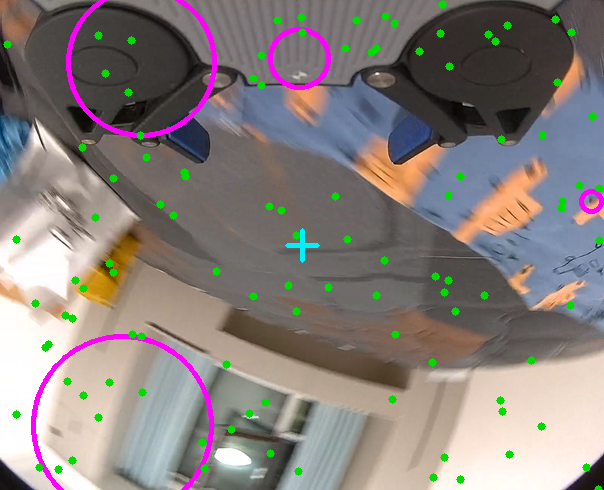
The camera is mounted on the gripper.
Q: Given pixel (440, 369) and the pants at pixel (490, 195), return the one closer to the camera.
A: I'd say the pants at pixel (490, 195).
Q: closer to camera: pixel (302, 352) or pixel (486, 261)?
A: Pixel (486, 261), I think.
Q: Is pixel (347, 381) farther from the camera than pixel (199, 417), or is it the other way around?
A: That would be pixel (199, 417).
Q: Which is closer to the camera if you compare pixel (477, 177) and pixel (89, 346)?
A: Pixel (477, 177), by the look of it.
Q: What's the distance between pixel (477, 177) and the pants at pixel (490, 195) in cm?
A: Roughly 2 cm in a straight line.
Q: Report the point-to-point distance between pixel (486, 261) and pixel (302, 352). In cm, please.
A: Close to 199 cm.
